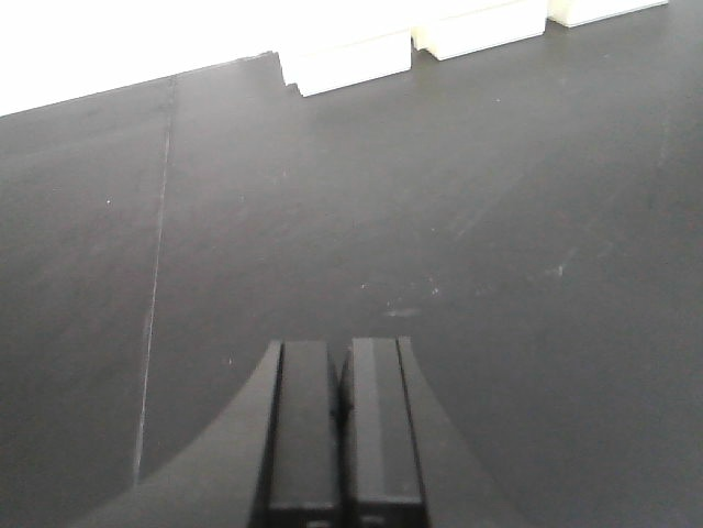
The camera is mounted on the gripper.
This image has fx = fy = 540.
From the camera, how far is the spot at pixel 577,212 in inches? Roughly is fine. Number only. 14
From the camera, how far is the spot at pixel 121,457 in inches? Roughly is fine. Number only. 11
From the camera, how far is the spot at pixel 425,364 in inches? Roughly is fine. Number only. 11
